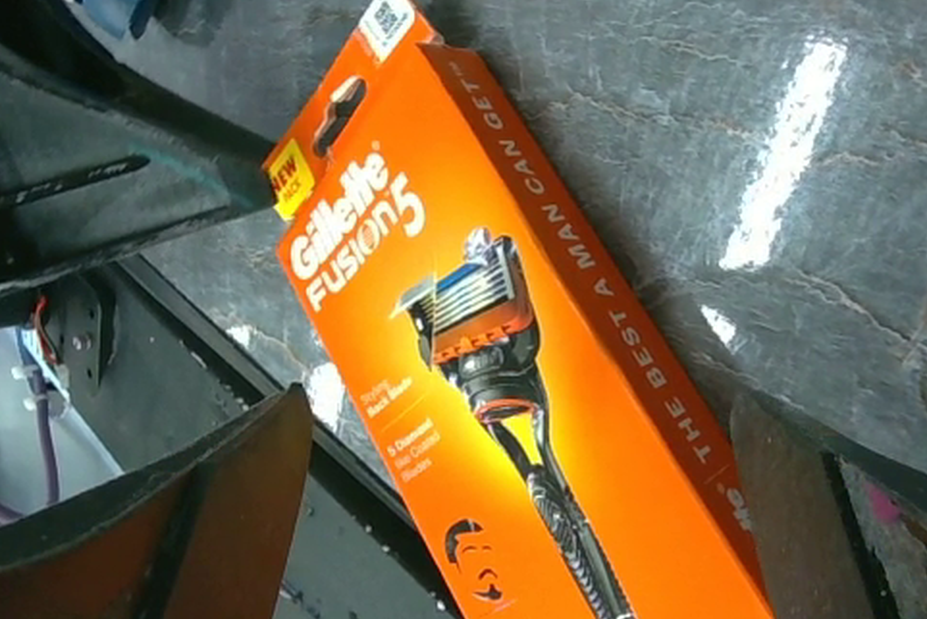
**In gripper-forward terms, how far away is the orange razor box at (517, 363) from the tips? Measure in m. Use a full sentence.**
Looking down the gripper's axis, the fingertips are behind the orange razor box at (517, 363) by 0.037 metres.

